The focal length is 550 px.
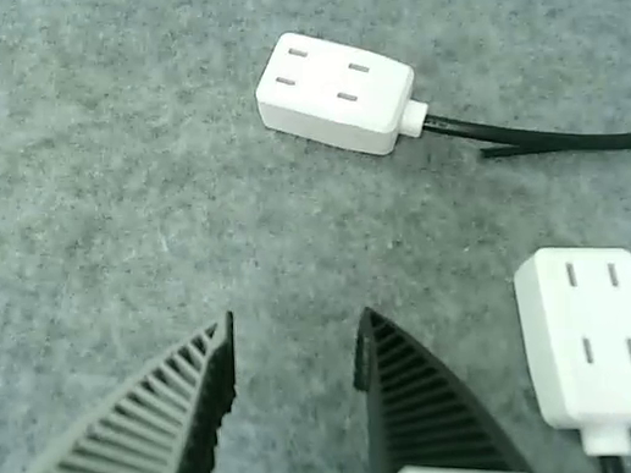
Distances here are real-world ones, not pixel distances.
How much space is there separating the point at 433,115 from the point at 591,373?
0.308 feet

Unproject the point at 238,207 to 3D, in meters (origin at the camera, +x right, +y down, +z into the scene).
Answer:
(-0.026, -0.010, 0.188)

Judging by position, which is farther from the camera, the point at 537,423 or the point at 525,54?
the point at 525,54

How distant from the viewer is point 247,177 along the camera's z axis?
193 mm

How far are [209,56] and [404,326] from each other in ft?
0.417

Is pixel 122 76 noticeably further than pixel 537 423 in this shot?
Yes

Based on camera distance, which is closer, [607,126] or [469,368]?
[469,368]

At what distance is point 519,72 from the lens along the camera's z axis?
0.695 ft

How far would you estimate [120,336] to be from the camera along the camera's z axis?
0.555 feet

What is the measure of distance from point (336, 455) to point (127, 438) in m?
0.084

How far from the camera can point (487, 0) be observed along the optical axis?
0.227m

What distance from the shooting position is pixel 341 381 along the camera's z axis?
0.540ft

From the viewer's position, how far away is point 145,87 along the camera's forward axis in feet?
0.683

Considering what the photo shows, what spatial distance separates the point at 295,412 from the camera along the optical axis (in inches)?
6.33

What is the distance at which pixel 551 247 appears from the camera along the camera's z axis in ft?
0.598

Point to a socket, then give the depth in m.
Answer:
(588,333), 0.152 m

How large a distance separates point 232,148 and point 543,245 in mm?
111

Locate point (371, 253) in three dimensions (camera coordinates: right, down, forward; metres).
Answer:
(0.018, 0.006, 0.181)
